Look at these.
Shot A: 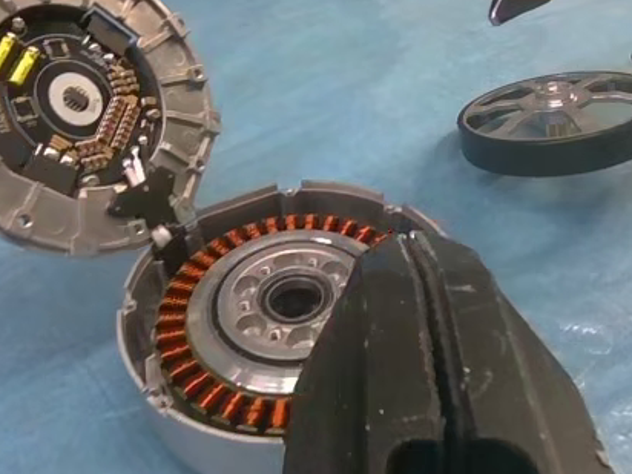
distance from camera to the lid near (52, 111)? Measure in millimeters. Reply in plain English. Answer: I'd say 171 mm.
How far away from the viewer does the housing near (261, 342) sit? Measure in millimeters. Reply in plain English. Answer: 159 mm.
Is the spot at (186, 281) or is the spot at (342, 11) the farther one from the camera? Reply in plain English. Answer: The farther one is the spot at (342, 11).
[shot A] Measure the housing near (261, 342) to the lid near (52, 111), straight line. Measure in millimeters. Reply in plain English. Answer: I'd say 88 mm.
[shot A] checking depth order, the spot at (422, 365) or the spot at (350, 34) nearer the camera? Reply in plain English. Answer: The spot at (422, 365), by the look of it.
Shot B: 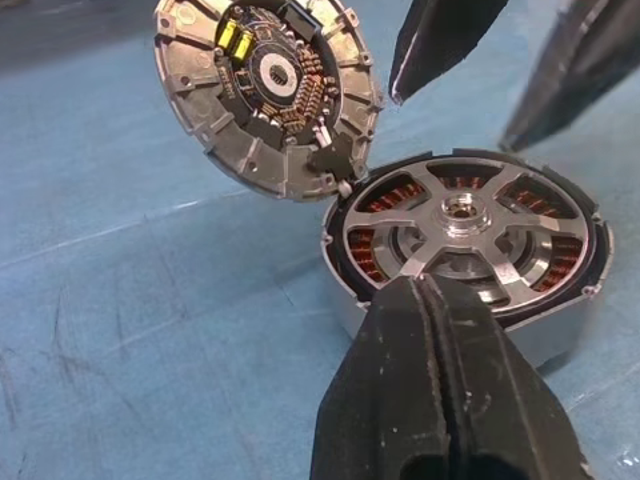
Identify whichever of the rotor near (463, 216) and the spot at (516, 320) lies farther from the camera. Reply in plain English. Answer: The rotor near (463, 216), by depth.
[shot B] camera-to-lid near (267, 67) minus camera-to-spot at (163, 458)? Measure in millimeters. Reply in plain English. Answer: The gap is 31 mm.
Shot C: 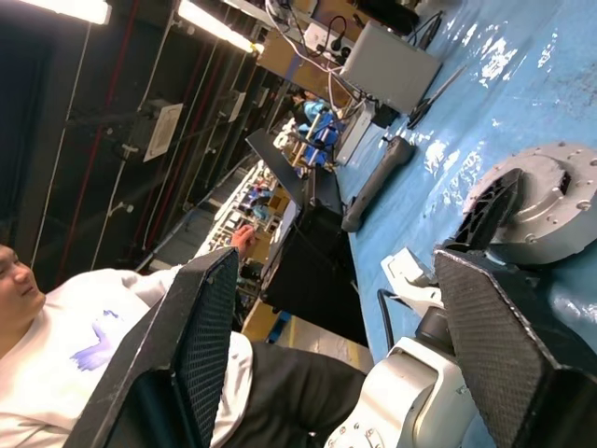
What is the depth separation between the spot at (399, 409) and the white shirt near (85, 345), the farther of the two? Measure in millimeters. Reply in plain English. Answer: I'd say 551 mm.
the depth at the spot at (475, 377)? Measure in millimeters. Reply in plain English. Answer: That's 81 mm.
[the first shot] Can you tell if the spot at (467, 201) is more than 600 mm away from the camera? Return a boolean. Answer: false
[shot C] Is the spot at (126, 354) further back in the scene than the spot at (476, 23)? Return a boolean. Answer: false
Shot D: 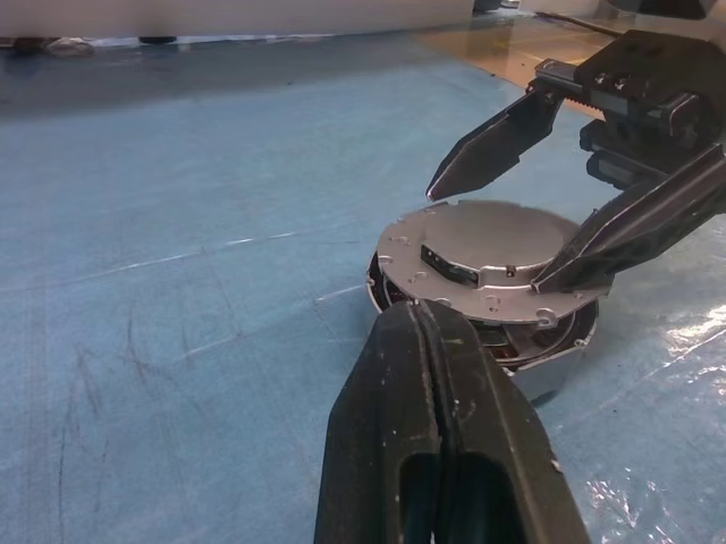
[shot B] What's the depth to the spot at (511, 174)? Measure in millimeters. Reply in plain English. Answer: Roughly 187 mm from the viewpoint.
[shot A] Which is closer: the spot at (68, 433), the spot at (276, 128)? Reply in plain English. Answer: The spot at (68, 433) is the nearer one.
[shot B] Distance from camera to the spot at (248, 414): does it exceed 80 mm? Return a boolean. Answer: true
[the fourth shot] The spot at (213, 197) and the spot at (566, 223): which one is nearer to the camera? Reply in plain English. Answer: The spot at (566, 223) is the nearer one.
